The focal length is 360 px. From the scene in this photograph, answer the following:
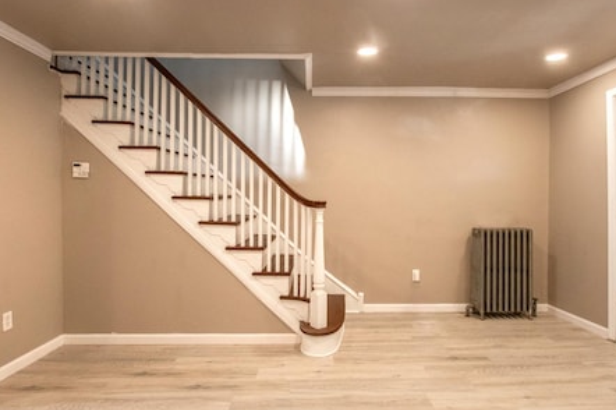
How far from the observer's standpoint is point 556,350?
290 centimetres

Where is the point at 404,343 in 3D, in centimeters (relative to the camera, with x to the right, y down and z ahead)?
(83, 117, 309)

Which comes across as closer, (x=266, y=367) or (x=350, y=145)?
(x=266, y=367)

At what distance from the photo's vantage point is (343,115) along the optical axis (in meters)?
3.95

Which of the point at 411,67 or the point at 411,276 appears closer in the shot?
the point at 411,67

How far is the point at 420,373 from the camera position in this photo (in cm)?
257

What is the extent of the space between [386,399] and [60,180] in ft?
10.1

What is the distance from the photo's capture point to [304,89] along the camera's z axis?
3984 mm

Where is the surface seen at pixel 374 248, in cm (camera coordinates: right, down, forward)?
(74, 48, 397)

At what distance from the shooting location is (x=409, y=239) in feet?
13.0

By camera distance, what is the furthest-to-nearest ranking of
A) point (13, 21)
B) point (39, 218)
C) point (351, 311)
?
point (351, 311)
point (39, 218)
point (13, 21)

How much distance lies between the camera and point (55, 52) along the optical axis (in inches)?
120

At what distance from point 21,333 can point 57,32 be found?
2.20m

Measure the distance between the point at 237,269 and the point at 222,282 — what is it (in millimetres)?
175

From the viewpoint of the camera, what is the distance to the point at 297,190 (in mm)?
4000

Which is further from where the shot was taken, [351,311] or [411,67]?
[351,311]

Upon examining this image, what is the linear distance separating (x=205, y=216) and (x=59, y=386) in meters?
1.48

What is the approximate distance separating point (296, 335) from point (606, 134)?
3.24 metres

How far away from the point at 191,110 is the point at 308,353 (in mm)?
2291

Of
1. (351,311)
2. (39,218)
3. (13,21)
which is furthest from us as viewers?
(351,311)

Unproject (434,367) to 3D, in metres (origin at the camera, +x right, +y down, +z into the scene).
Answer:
(0.93, 1.18, 2.65)

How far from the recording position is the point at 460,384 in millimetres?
2410

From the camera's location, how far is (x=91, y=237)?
320cm
